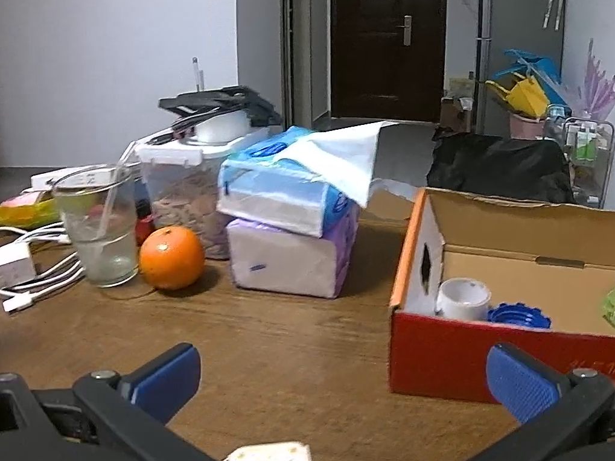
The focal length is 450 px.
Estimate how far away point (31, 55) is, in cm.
260.1
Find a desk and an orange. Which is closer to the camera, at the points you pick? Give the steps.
Desk: at (287, 347), depth: about 34.1 cm
Orange: at (171, 257), depth: about 38.9 cm
Compare the depths: 34.1 < 38.9
Closer: desk
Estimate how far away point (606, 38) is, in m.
1.76
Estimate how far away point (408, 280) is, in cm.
30.9
